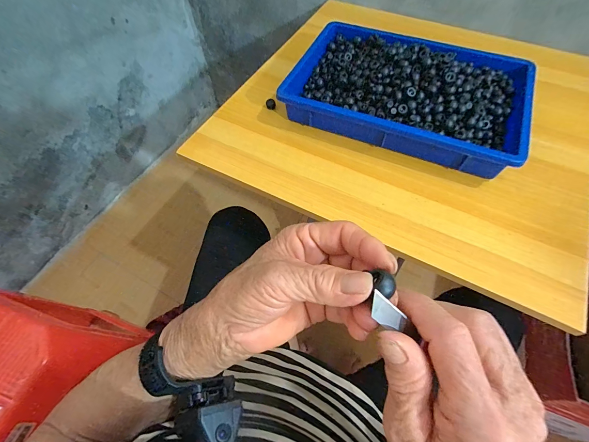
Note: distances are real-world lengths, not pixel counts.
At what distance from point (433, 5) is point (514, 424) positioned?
2.614 ft

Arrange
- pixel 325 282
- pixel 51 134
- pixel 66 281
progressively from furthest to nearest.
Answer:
pixel 66 281
pixel 51 134
pixel 325 282

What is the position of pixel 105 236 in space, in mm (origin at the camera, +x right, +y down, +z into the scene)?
(-651, 52, 1016)

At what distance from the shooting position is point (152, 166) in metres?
1.165

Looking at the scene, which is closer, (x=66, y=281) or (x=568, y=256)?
(x=568, y=256)

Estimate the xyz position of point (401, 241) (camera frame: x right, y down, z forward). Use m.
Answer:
(0.142, 0.028, 0.395)

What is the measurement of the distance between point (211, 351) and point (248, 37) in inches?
40.14

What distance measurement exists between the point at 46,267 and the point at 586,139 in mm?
1372

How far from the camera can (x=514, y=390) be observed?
0.140 m

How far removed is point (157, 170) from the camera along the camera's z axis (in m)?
1.145

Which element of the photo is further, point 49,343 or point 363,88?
point 363,88

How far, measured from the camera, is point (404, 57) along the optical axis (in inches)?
18.61

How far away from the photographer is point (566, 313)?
0.345 m

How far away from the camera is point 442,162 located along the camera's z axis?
1.479 feet

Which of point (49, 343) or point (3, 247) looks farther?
point (3, 247)

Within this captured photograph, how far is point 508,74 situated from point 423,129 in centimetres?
20.4

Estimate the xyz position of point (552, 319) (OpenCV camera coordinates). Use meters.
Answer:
(0.302, 0.116, 0.346)

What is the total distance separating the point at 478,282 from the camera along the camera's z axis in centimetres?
37.2

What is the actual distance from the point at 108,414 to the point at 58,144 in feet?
2.851

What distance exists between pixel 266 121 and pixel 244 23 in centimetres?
60.6

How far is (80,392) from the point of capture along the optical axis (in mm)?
263

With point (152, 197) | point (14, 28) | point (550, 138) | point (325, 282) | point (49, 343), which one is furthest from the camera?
point (152, 197)

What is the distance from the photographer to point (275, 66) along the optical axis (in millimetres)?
596
